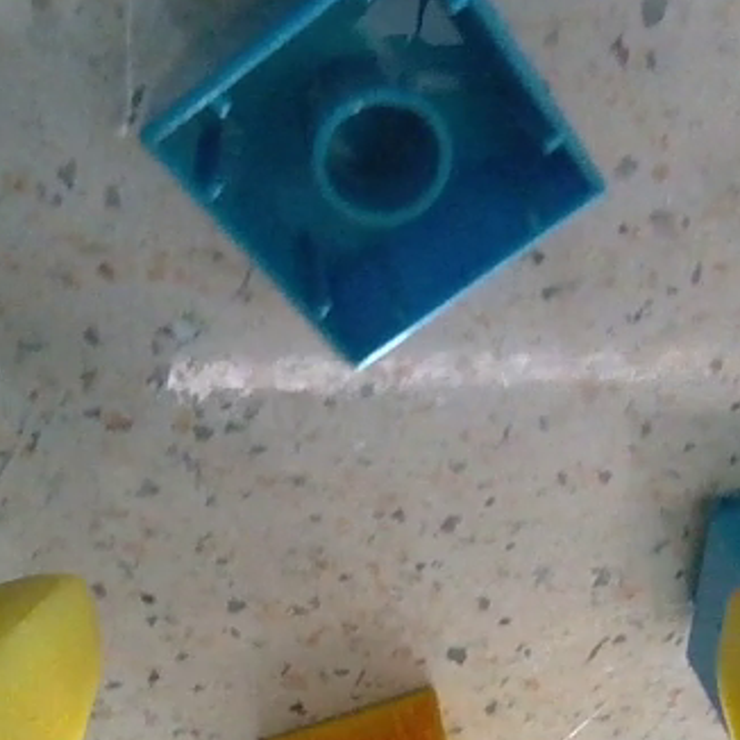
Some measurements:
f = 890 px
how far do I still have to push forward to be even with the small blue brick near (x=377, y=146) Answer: 2.0 cm forward.
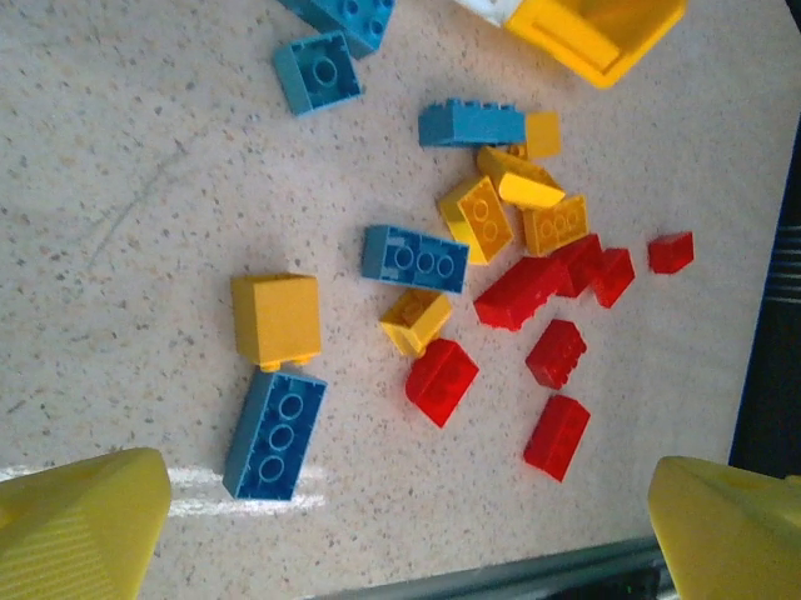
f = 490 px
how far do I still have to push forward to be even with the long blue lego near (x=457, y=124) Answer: 22.7 cm forward.
